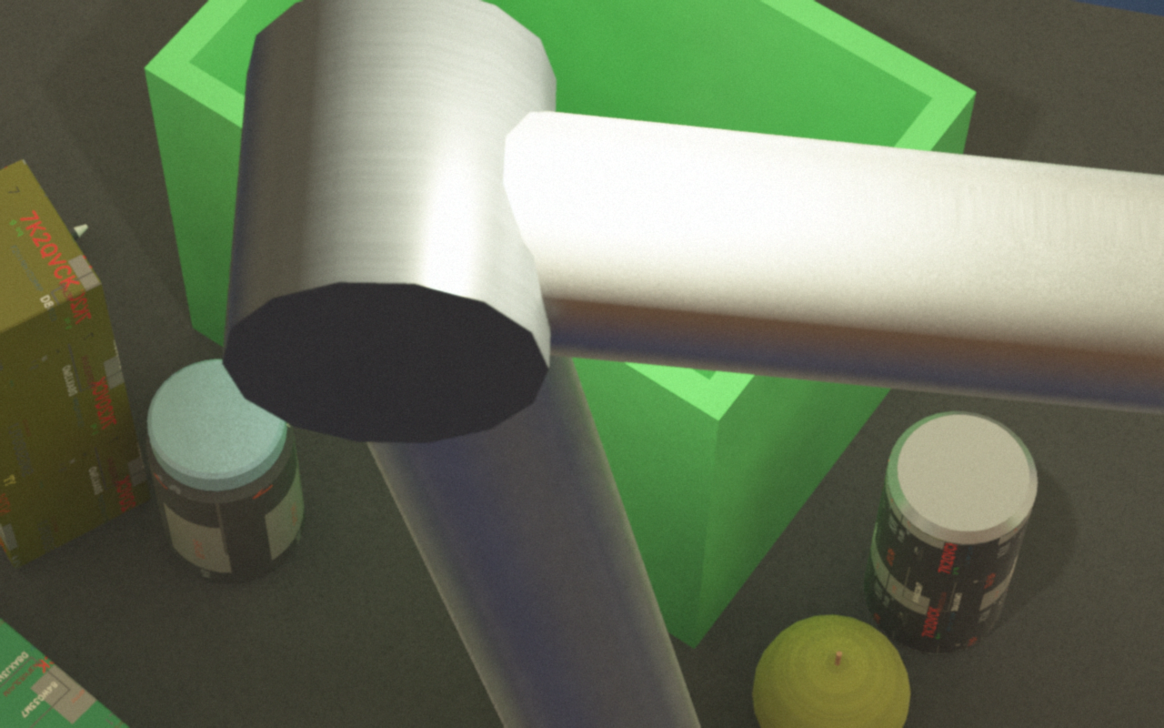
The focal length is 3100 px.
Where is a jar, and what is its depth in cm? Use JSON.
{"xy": [223, 476], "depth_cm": 137.5}
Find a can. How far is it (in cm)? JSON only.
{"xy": [948, 530], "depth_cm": 134.7}
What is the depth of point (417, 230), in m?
0.774
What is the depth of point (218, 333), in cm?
151.9
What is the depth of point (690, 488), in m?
1.324
